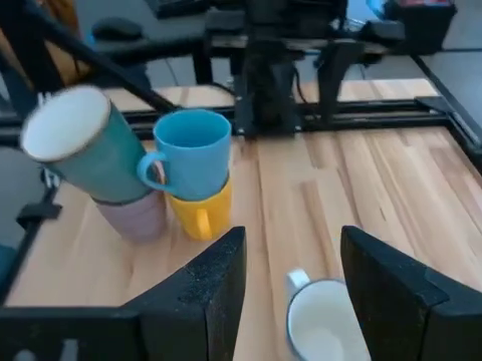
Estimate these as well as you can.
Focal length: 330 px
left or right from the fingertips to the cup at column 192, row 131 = Left
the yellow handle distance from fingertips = 12.0 inches
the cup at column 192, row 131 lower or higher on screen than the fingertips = Higher
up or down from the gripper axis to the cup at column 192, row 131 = Down
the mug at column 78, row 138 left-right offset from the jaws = Left by 7.2 inches
